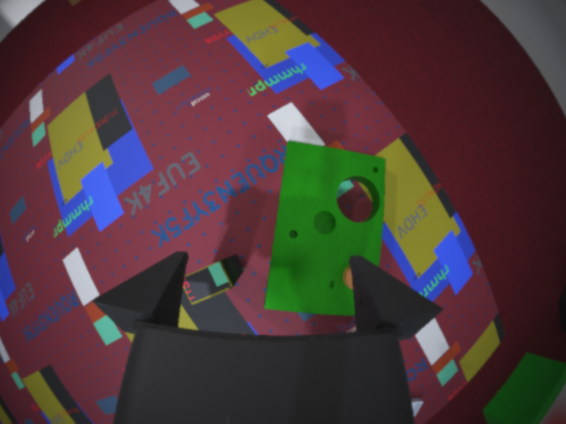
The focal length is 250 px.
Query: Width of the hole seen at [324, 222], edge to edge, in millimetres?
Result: 25 mm
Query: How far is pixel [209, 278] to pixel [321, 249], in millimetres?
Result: 135 mm
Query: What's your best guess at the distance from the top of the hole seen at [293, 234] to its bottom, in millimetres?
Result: 14 mm
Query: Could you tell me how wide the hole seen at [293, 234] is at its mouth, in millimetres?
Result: 9 mm
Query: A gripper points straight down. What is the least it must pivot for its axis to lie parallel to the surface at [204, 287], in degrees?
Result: 90 deg
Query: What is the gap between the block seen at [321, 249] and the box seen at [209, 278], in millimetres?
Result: 27 mm
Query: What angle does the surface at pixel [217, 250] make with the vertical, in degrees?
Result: 90 deg
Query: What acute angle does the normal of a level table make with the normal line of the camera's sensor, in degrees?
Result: 9 deg
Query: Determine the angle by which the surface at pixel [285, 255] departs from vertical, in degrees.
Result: 90 deg
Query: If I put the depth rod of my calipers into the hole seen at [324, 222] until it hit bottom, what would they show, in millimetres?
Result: 13 mm
